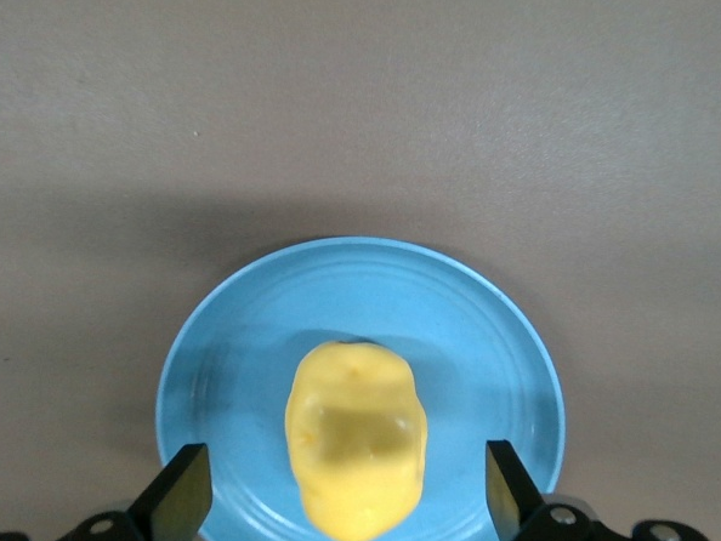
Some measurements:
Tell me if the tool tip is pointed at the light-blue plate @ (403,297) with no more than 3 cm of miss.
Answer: No.
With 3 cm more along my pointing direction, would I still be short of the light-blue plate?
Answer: Yes.
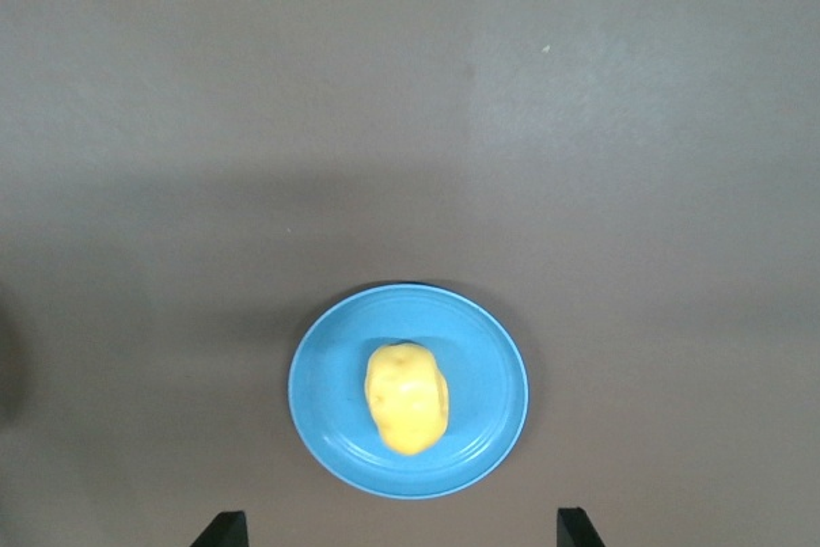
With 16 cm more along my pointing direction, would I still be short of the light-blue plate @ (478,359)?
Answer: Yes.
